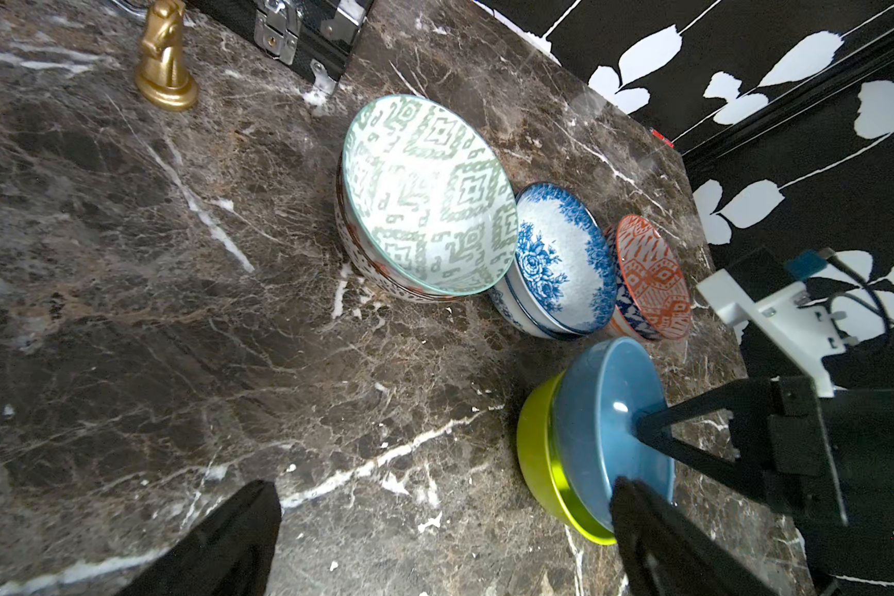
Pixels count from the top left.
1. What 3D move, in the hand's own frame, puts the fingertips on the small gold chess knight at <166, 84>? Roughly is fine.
In the gripper's frame, the offset from the fingertips to the small gold chess knight at <166, 84> is 15 cm left, 10 cm up and 16 cm forward.
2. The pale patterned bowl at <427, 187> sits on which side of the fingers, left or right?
The pale patterned bowl at <427, 187> lies to the gripper's left.
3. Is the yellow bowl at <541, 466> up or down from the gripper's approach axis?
In the end effector's frame, pointing straight at the yellow bowl at <541, 466> requires the gripper to move down.
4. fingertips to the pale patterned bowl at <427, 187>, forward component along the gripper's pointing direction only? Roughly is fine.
The gripper's remaining advance to be level with the pale patterned bowl at <427, 187> is 19 cm.
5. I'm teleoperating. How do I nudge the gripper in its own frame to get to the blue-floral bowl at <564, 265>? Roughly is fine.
The TCP reaches the blue-floral bowl at <564, 265> after a tool-frame translation of 11 cm right, 3 cm down and 23 cm forward.
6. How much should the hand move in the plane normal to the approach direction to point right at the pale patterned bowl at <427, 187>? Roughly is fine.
The in-plane displacement from the gripper axis to the pale patterned bowl at <427, 187> amounts to 1 cm left and 4 cm up.
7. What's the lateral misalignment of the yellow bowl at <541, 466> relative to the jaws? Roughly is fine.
The left/right gap between the gripper fingers and the yellow bowl at <541, 466> measures 6 cm right.
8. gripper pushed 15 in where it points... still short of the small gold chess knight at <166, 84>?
No.
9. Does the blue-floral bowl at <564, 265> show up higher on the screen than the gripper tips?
Yes.
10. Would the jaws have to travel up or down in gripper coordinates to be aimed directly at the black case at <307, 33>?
For pointing at the black case at <307, 33>, the required vertical shift in the gripper frame is up.
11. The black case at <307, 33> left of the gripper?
Yes.
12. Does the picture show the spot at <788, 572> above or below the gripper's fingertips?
The spot at <788, 572> appears below the gripper's fingertips in the picture.
